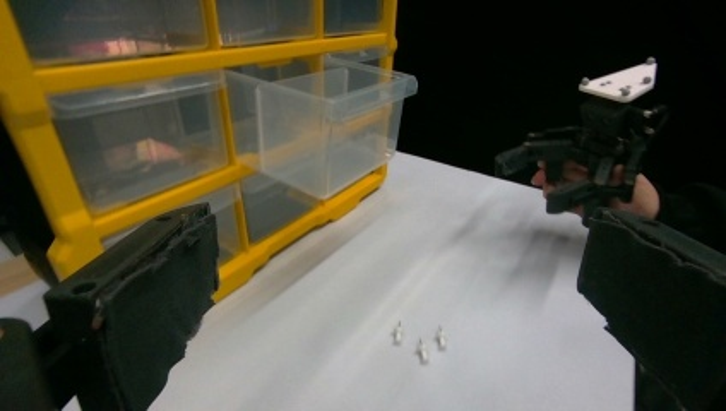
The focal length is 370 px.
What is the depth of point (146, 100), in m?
0.243
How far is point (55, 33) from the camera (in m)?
0.206
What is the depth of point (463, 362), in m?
0.305
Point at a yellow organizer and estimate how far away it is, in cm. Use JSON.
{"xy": [132, 81], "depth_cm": 23.6}
